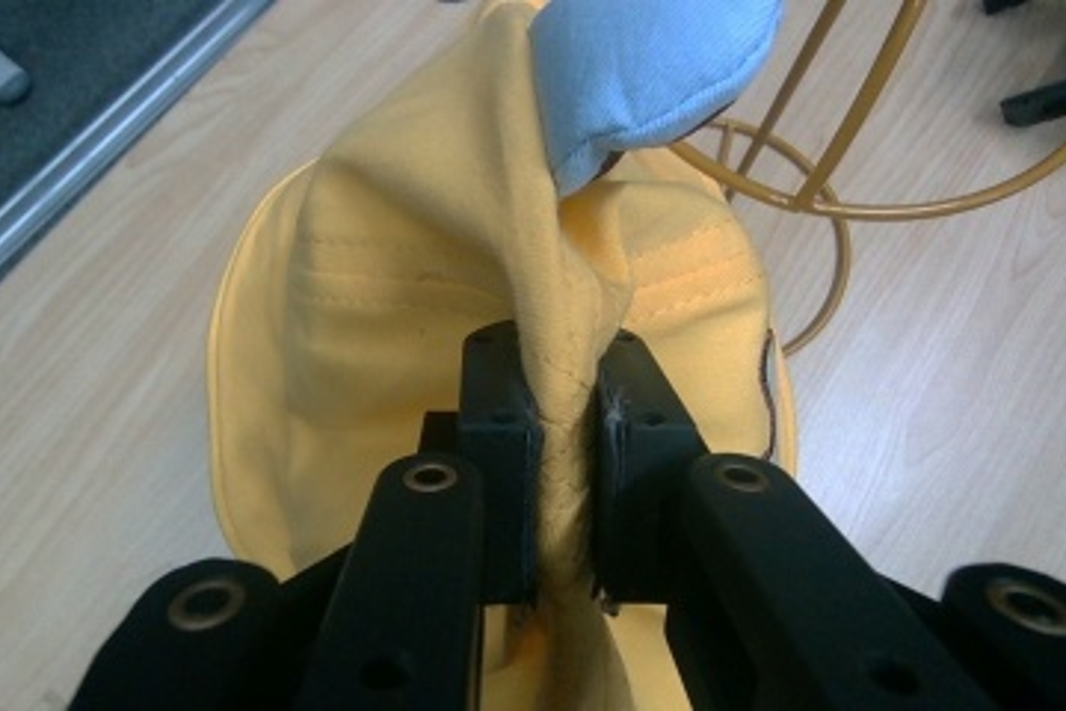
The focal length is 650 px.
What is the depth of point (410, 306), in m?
0.135
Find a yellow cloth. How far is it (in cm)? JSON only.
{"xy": [395, 279], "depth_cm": 13.3}
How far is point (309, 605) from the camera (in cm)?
6.7
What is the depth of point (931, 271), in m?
0.357
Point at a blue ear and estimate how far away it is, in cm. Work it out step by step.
Location: (638, 69)
Opposite edges: (537, 97), (738, 97)
Apparent size = 738 - 537 = 201 px
Actual size ≈ 2.8 cm
Depth = focal length × actual size / apparent size = 650 × 2.8 / 201 = 9.1 cm
